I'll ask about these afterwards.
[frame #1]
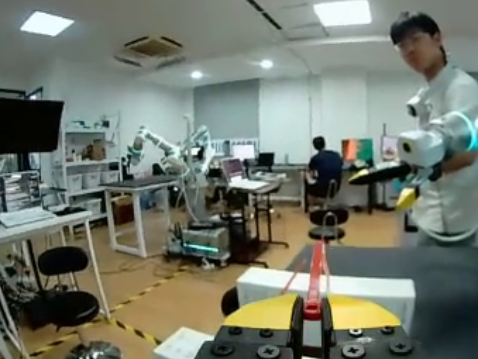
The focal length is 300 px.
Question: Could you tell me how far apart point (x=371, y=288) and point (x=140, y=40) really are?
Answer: 4.15 m

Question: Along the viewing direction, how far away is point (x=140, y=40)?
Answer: 3.63 m

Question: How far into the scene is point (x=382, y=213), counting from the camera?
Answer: 4.30 m

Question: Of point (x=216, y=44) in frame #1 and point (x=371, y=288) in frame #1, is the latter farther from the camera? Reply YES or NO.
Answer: NO

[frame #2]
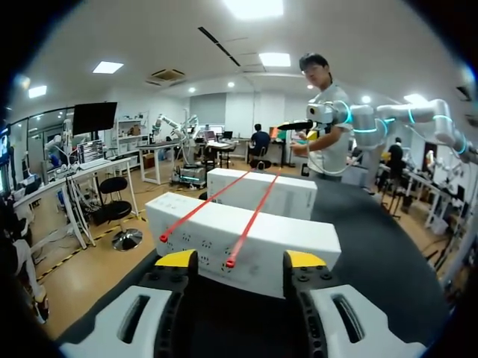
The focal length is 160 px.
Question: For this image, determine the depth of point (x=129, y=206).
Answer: 1.18 m

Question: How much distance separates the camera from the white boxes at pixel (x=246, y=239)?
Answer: 0.17 m

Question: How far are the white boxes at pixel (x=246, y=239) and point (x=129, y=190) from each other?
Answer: 3.08 m

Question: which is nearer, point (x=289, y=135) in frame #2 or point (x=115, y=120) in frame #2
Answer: point (x=115, y=120) in frame #2

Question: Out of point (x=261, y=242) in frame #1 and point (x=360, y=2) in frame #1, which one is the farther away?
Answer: point (x=261, y=242) in frame #1

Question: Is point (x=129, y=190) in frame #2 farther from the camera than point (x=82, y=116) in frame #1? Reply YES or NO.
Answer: NO

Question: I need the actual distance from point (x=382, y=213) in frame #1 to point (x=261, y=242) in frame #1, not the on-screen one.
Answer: 2.23 m

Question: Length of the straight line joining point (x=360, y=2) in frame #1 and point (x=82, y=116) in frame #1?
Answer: 4.33 m

